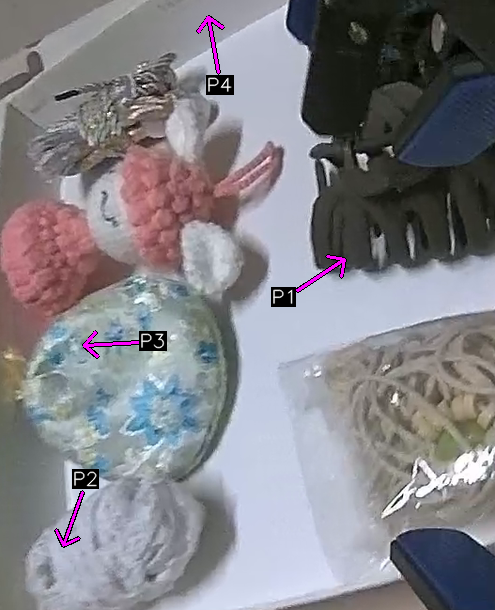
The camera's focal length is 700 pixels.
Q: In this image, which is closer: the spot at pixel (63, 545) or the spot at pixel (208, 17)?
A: the spot at pixel (63, 545)
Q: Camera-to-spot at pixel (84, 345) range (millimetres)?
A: 299 millimeters
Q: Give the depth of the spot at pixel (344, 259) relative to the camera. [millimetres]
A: 270 millimeters
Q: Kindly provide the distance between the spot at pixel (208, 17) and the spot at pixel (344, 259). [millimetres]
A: 195 millimeters
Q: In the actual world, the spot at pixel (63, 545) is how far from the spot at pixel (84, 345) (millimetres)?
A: 88 millimeters
